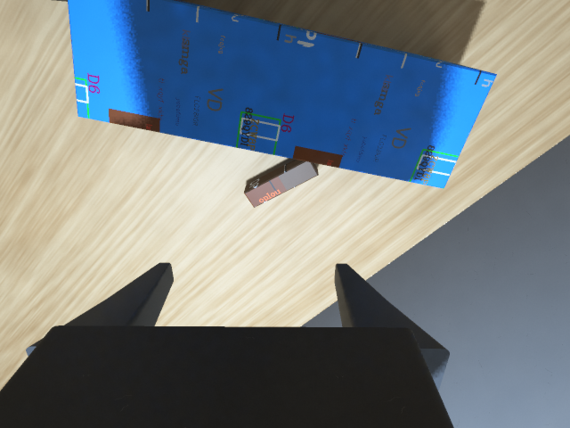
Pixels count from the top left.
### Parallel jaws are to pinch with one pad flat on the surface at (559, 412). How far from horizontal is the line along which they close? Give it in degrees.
0

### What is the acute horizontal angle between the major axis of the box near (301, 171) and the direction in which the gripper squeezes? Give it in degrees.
30

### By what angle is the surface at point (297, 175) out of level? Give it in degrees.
0

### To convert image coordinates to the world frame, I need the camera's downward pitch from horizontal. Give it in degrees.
61

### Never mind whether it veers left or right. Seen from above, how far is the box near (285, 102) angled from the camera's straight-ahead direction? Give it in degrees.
81

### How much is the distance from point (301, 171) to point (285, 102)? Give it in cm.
8

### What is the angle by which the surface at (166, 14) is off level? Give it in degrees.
0

